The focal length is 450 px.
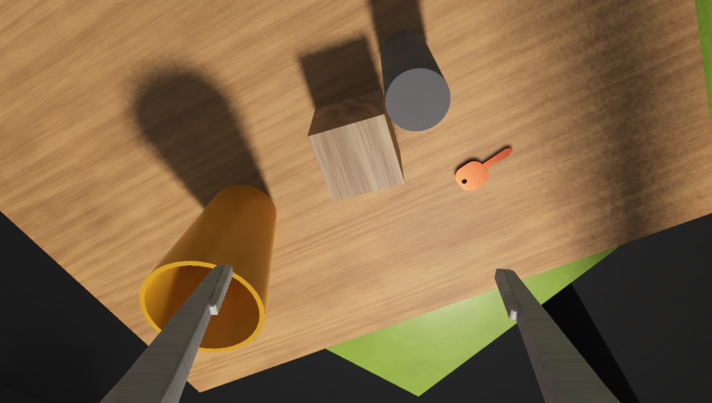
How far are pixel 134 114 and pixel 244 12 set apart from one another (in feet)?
0.349

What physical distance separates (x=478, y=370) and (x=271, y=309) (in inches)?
62.91

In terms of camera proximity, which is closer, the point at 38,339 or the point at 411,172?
the point at 411,172

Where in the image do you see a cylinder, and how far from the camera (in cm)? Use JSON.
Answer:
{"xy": [412, 82], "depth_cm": 20.3}

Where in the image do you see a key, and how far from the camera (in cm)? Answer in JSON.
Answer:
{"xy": [478, 170], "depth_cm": 31.9}

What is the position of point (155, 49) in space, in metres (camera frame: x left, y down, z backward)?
(0.126, -0.096, -0.283)

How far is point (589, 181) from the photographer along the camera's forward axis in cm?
32.5

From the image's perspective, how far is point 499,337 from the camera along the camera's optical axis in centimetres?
167.8

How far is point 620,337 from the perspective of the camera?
166.5 cm

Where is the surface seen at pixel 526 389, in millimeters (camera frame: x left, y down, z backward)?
(-696, 772, -1835)

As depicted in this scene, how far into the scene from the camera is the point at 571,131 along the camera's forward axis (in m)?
0.305

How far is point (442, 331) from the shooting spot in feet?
1.339

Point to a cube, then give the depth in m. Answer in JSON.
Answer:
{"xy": [356, 146], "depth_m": 0.264}

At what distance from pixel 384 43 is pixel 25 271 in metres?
1.769

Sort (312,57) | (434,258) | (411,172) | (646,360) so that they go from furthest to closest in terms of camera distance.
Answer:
(646,360) > (434,258) > (411,172) > (312,57)

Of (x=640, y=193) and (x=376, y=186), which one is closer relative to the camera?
(x=376, y=186)

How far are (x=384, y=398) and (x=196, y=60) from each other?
185.6 centimetres

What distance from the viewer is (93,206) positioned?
0.346 metres

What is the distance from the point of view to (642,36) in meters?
0.272

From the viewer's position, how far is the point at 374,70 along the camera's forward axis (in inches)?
11.29

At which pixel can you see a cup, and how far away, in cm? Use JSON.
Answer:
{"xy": [212, 243], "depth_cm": 25.6}
